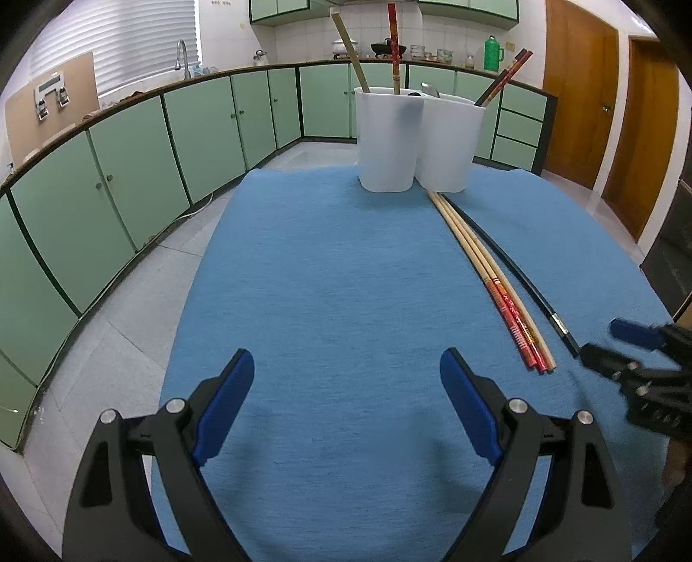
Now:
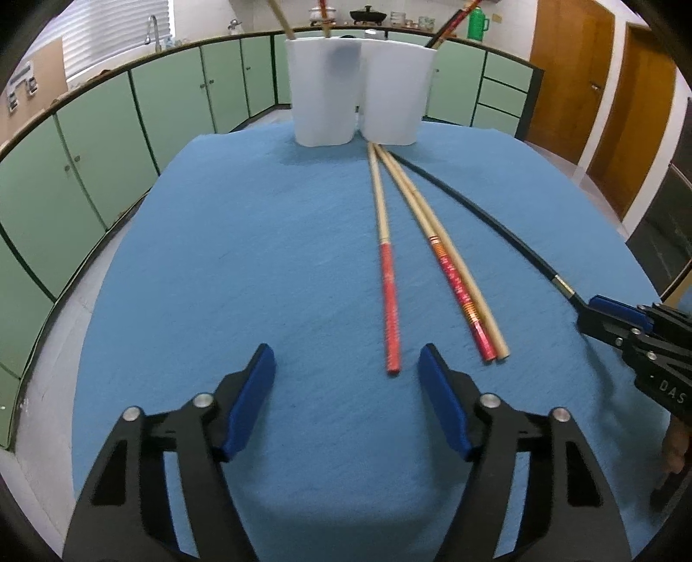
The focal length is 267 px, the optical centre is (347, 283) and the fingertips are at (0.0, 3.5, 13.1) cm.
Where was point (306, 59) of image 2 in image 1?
[380, 114]
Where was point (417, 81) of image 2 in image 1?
[469, 136]
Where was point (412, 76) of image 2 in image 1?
[466, 132]
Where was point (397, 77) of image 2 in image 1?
[453, 133]
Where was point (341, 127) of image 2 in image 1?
[405, 176]
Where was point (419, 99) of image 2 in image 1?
[470, 151]
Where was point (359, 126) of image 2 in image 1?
[415, 173]
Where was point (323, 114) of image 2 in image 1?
[390, 164]
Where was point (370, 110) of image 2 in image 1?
[427, 160]
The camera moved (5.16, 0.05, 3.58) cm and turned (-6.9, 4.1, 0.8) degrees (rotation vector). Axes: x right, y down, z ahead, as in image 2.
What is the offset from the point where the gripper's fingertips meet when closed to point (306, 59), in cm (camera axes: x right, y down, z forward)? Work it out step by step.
Same point in image 1: (380, 114)
Lens distortion: too large to triangulate
Estimated depth ≈ 17.4 cm
Right of the camera ≈ -3.7 cm
Down from the camera ≈ -20.2 cm
From the fingertips = (right, down, depth) − fingertips = (-3.7, -20.2, 17.4) − (0.0, 3.5, 13.1) = (-3.7, -23.7, 4.3) cm
Between the fingers? no
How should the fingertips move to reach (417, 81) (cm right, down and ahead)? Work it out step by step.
Same point in image 1: (469, 136)
Lens distortion: too large to triangulate
Estimated depth ≈ 20.5 cm
Right of the camera ≈ 7.0 cm
Down from the camera ≈ -20.4 cm
From the fingertips = (right, down, depth) − fingertips = (7.0, -20.4, 20.5) − (0.0, 3.5, 13.1) = (7.0, -23.9, 7.4) cm
Between the fingers? no
